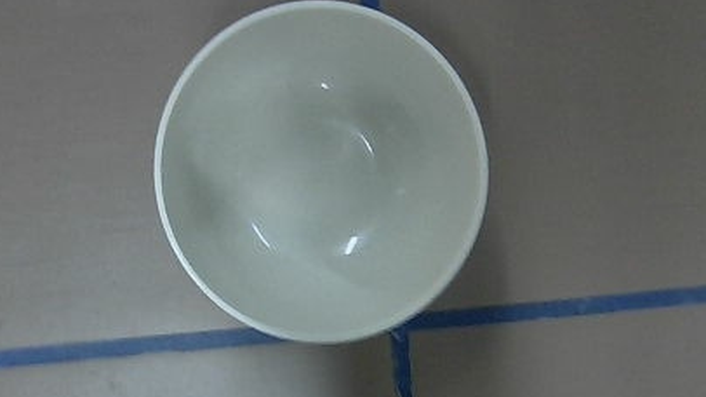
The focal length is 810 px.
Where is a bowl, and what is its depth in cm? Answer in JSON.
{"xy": [324, 154], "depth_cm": 42.9}
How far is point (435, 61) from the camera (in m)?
0.357
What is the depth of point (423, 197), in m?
0.409
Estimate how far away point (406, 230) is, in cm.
41.7
